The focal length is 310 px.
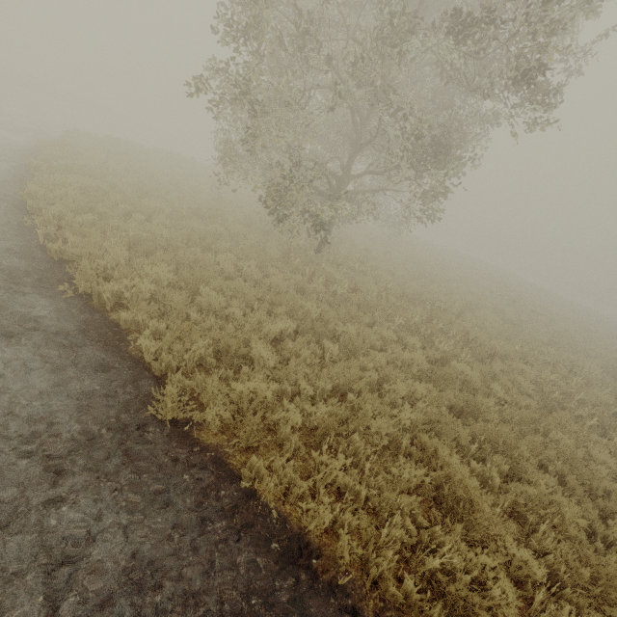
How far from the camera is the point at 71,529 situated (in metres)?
2.91

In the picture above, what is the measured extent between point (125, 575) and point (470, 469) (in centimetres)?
499

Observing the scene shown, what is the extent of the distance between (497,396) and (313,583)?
637 centimetres

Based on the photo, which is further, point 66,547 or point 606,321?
point 606,321

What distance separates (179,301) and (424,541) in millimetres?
5347

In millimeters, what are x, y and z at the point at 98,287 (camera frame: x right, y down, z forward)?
(-4033, -399, 5934)

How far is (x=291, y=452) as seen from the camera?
4297 millimetres

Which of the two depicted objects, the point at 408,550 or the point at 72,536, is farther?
the point at 408,550

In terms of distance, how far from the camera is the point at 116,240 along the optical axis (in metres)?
7.73

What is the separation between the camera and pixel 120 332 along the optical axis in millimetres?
5402

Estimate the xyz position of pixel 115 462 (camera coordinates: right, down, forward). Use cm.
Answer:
(-222, 177, 355)

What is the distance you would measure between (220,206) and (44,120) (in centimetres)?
1900

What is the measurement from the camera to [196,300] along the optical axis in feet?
20.4

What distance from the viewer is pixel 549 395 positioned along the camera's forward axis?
340 inches

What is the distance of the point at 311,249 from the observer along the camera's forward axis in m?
12.6

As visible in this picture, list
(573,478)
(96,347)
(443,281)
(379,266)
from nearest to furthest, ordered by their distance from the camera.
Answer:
1. (96,347)
2. (573,478)
3. (379,266)
4. (443,281)

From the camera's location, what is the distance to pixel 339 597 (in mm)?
3127

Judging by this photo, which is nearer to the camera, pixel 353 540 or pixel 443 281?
pixel 353 540

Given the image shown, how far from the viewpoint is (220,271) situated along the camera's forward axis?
8.34 metres

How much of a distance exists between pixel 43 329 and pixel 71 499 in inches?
118

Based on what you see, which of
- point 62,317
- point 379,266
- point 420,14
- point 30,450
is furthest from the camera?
point 379,266

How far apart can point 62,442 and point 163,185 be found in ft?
48.4

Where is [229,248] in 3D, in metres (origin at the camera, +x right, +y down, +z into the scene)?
(-2.82, -2.16, 11.06)
